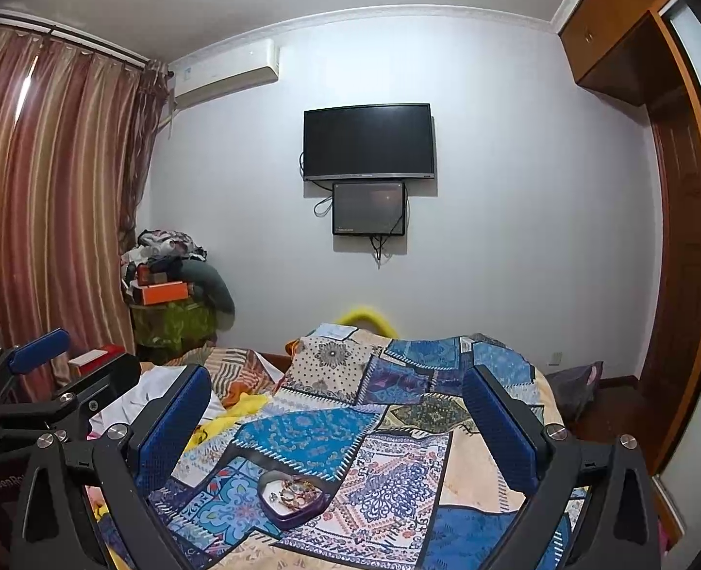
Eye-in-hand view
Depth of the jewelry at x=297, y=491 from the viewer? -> It's about 36.7 cm away.
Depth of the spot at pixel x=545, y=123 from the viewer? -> It's about 133.1 cm away.
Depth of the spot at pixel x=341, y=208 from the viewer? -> It's about 159.8 cm away.
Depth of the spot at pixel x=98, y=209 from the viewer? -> It's about 137.7 cm away.
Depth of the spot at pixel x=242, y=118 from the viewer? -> It's about 170.8 cm away.
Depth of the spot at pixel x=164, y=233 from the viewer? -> It's about 164.4 cm away.
